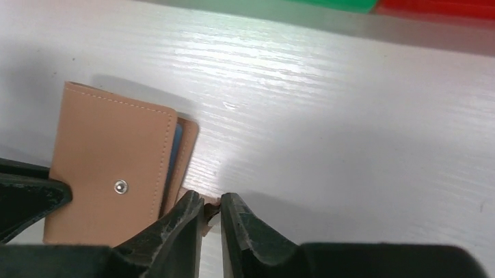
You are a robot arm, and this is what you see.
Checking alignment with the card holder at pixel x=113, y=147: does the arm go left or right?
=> left
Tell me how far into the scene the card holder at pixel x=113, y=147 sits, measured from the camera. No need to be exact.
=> 7 inches
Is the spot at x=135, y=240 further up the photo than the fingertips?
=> no
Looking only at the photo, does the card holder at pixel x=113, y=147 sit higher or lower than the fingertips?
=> higher
